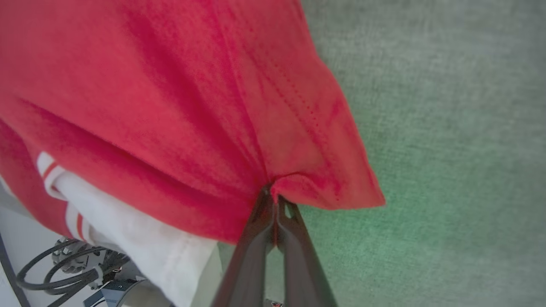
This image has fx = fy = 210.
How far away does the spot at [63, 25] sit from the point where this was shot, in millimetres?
Somewhere near 74 mm.
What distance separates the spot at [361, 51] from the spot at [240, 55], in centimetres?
Straight line: 3.8 cm.
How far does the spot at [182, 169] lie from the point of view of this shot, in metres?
It's about 0.088 m away.
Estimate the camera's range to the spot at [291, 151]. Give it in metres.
The spot at [291, 151] sits about 0.078 m away.
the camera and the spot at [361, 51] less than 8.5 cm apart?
yes
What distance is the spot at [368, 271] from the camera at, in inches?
It's 3.9 in away.
